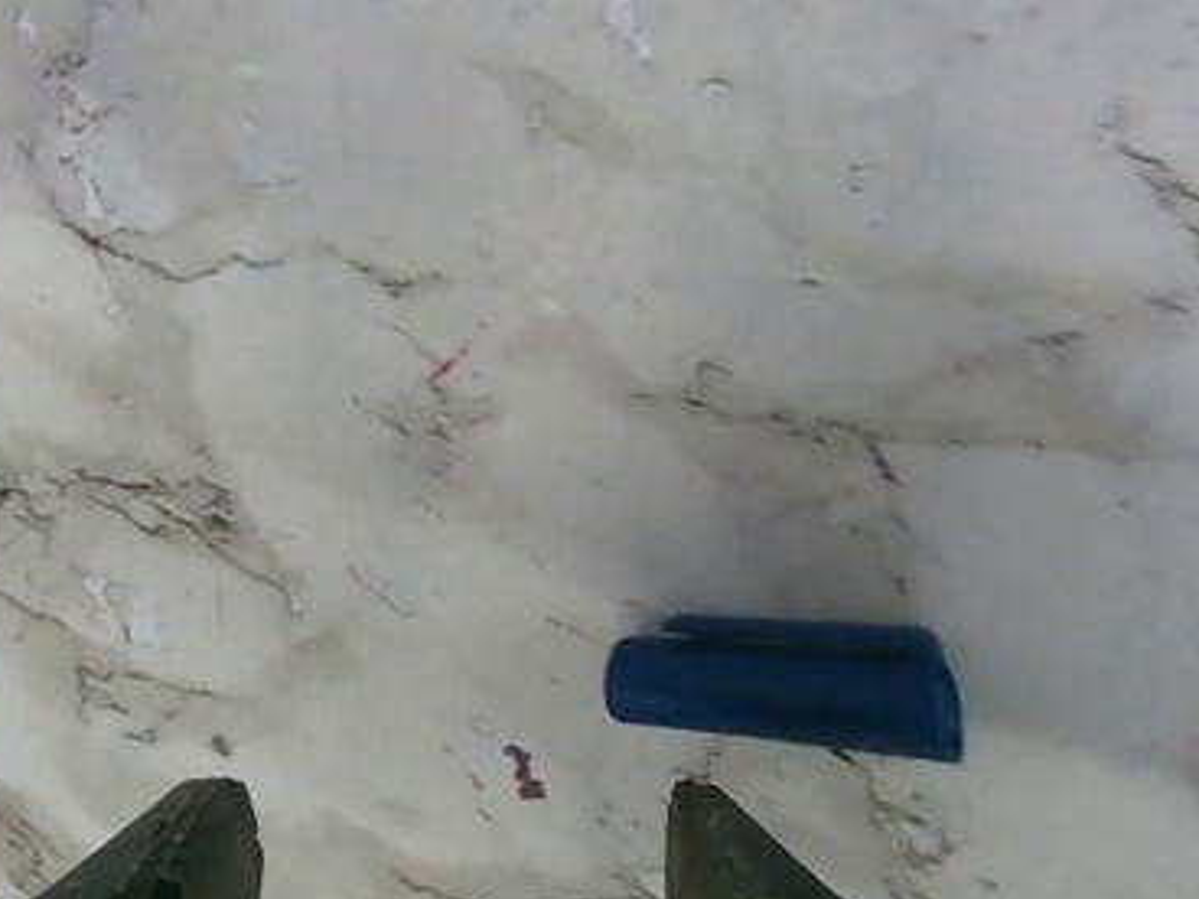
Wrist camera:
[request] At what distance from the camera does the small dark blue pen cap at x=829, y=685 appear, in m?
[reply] About 0.161 m
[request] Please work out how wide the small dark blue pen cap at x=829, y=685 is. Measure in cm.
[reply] About 1.4 cm
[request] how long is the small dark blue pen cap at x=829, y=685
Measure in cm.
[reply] About 4.1 cm
